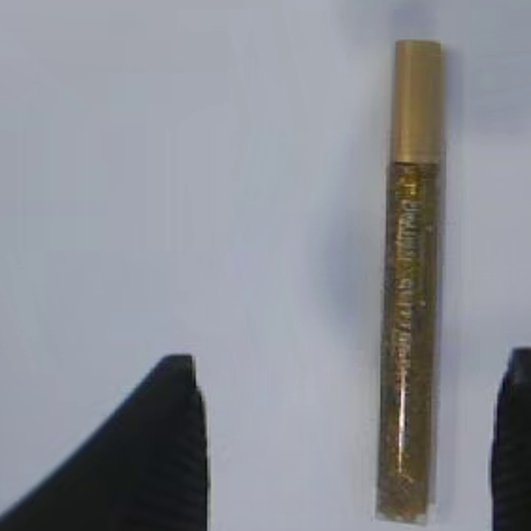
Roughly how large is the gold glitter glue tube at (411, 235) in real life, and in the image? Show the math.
True size: about 13.0 cm
Endpoints: (403, 520), (418, 42)
Size in the image = sqrt((418 - 403)^2 + (520 - 42)^2) = 478 px
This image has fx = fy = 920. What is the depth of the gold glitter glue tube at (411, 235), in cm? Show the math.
Distance from the camera = focal length * true size / size in the image = 920 * 13.0 / 478 = 25.0 cm
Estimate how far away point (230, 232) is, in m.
0.268
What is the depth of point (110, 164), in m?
0.272
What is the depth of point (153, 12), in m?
0.268
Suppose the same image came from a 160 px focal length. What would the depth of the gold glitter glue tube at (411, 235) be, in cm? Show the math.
Distance from the camera = focal length * true size / size in the image = 160 * 13.0 / 478 = 4.4 cm
